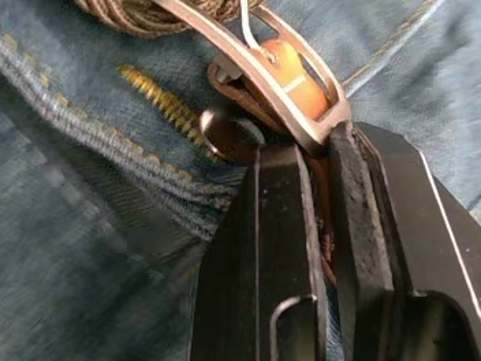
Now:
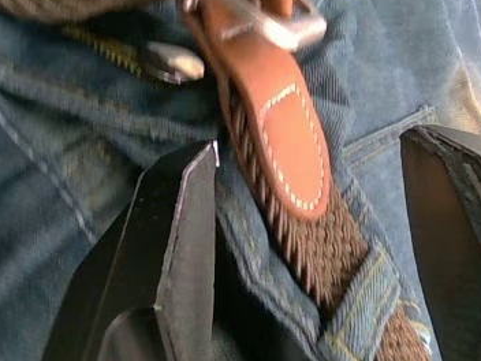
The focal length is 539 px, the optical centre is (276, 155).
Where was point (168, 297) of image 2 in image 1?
on the gripper
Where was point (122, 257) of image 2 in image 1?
on the gripper
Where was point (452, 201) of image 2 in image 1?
on the gripper
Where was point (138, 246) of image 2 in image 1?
on the gripper
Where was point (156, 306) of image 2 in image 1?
on the gripper
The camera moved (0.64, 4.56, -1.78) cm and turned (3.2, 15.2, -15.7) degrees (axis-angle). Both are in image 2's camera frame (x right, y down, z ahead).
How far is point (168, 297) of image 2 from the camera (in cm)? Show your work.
Match in image 1: it moves with the camera, so can't triangulate
Depth ≈ 6.5 cm
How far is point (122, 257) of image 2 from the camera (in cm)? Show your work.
Match in image 1: it moves with the camera, so can't triangulate
Depth ≈ 6.8 cm
